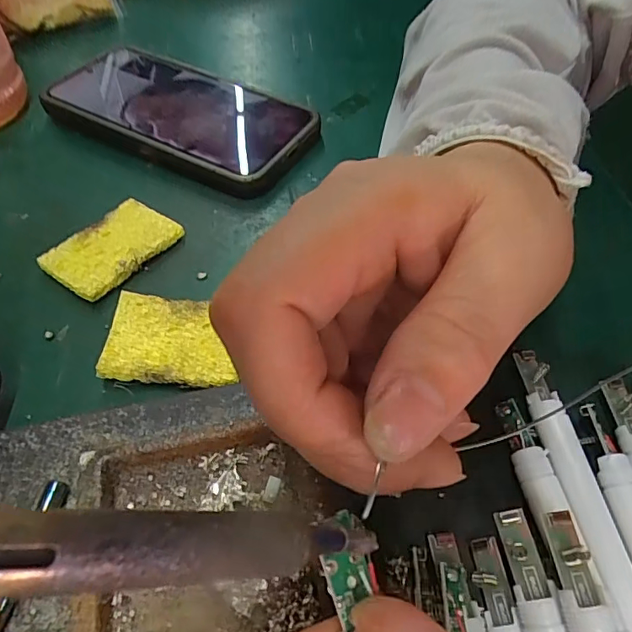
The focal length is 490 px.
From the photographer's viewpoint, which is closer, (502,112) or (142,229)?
(502,112)

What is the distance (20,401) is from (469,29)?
0.242m

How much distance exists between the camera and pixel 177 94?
0.955 feet

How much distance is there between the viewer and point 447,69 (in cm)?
20.5

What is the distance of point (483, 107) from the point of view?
0.161 m

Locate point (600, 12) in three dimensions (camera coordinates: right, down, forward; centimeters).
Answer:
(13.6, -14.5, 23.4)

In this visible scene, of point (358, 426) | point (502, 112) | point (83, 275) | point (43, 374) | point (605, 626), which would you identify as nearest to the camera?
point (358, 426)

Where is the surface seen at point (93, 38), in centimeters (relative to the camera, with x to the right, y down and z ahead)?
(-17.1, -21.3, 37.6)

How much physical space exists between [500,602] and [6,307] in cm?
21.8

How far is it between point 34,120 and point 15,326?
6.33 inches

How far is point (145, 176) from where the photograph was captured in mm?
266

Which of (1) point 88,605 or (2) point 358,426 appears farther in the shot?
(1) point 88,605

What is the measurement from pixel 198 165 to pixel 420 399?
0.205 m

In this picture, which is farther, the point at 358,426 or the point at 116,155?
the point at 116,155

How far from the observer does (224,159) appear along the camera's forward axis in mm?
257

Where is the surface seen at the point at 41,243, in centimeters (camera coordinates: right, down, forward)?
(-13.2, -3.5, 23.6)

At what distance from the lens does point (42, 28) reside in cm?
36.0

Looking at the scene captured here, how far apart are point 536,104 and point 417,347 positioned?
116 millimetres

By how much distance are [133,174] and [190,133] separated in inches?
1.53

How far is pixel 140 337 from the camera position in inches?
7.66

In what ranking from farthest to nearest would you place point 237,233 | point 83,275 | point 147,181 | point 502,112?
point 147,181 → point 237,233 → point 83,275 → point 502,112

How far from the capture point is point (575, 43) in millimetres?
226

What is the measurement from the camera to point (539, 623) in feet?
0.408
